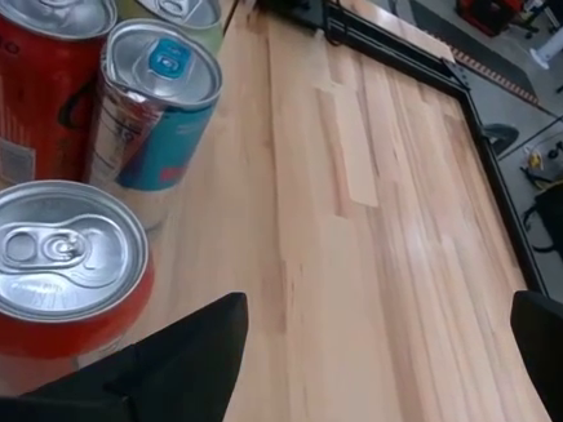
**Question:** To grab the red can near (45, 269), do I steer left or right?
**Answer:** The answer is left.

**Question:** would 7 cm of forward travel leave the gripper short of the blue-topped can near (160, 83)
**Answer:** yes

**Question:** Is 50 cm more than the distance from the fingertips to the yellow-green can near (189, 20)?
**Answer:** yes

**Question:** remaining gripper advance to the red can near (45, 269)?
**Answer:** Still 2.8 cm.

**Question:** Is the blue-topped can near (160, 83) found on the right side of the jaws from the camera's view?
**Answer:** no

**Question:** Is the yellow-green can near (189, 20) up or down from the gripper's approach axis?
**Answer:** Go up.

